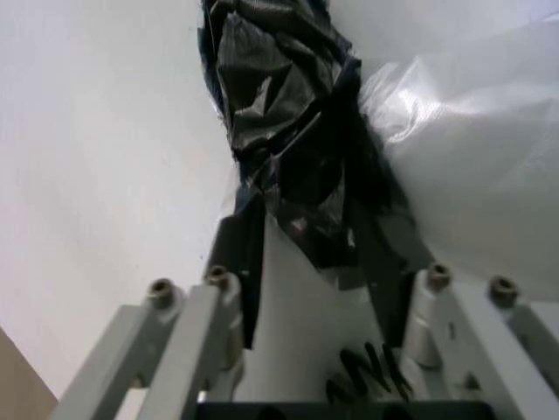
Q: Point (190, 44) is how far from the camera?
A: 16.4 cm
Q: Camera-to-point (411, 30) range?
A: 11.7 cm
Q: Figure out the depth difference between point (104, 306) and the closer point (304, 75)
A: 23.4 cm
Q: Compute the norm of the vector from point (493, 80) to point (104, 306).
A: 39.3 cm
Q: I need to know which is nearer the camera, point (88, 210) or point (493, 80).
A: Point (493, 80)
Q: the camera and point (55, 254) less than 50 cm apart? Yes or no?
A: Yes
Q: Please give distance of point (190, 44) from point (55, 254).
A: 31.1 cm
